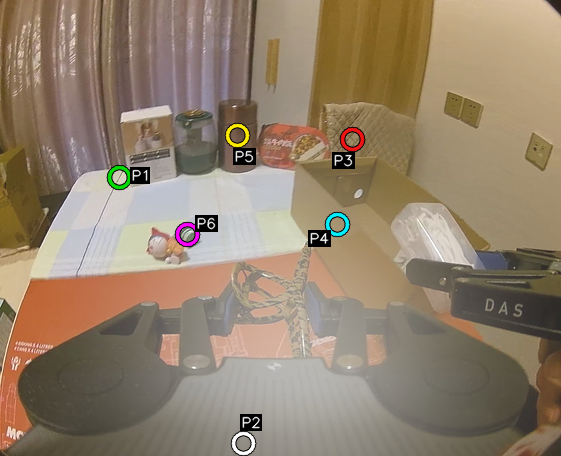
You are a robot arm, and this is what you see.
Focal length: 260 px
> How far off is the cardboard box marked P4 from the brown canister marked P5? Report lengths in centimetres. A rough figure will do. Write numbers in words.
Forty-one centimetres
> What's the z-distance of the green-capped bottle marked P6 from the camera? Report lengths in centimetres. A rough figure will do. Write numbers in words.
Forty-six centimetres
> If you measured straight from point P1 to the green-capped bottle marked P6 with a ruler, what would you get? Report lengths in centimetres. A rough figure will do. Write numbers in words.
Thirty-nine centimetres
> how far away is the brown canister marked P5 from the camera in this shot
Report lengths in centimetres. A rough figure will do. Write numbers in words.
Sixty-seven centimetres
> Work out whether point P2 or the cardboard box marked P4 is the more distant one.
The cardboard box marked P4
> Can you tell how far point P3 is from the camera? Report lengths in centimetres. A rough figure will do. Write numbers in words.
Eighty-three centimetres
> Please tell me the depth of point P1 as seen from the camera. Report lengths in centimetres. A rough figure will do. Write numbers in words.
Sixty-six centimetres
